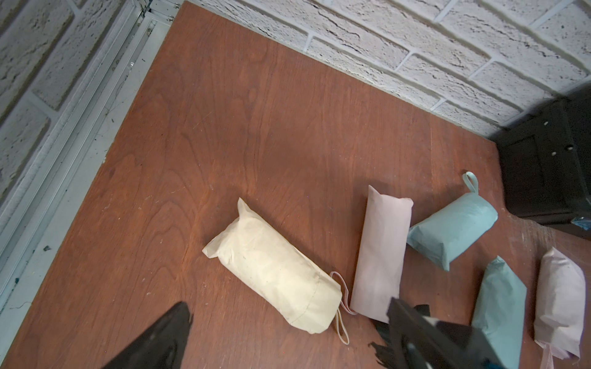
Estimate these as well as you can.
Looking through the camera, the spot at pixel 182,166 is about 28.1 cm away.
In the real scene, the spot at pixel 142,88 and the spot at pixel 348,345 are separated by 44.4 cm, point to point.
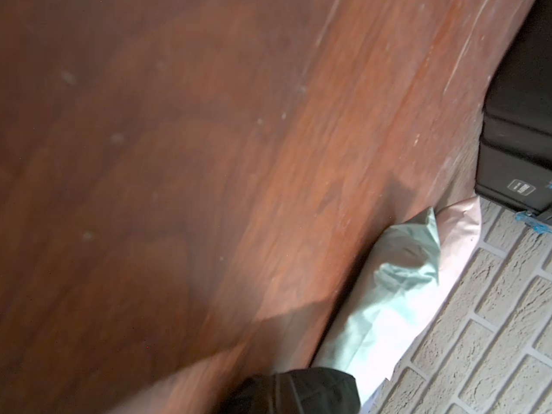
Looking through the camera, the spot at pixel 43,254 is about 4.1 cm away.
In the real scene, the spot at pixel 434,27 and the spot at pixel 334,179 are separated by 6.1 cm, point to point.
